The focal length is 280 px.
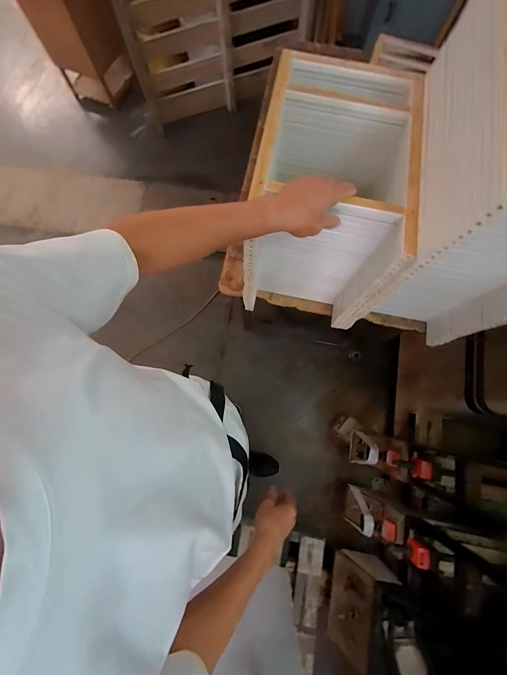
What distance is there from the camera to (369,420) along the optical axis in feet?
4.679

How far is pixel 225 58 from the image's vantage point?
1844mm

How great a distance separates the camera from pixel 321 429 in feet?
4.863

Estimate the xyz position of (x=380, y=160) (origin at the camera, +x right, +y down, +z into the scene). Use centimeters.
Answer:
(27.5, -38.3, 60.2)

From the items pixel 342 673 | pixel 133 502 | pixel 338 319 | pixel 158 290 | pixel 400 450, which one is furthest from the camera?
pixel 158 290

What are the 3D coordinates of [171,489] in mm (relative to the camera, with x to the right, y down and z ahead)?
(-72, 135, 246)

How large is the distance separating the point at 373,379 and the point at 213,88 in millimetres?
2266

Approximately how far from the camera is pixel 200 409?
39.6 cm

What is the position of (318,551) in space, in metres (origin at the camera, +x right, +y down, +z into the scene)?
(0.282, 0.924, 1.197)

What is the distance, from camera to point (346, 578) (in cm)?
110.8

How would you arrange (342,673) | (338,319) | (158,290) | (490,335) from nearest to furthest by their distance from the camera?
(338,319) → (490,335) → (342,673) → (158,290)

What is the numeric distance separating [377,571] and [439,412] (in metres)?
0.657

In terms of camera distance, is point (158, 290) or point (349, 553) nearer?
point (349, 553)

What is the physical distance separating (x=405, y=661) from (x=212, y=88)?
10.106 ft

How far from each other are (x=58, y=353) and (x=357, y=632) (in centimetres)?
141.9

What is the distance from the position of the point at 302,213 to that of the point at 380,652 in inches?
53.94

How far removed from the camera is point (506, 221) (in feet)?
1.348

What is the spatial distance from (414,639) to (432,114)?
54.67 inches

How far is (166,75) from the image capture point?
1.884 meters

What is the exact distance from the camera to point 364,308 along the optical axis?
0.665 meters

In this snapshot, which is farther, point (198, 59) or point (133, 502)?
point (198, 59)

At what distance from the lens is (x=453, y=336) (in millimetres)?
730
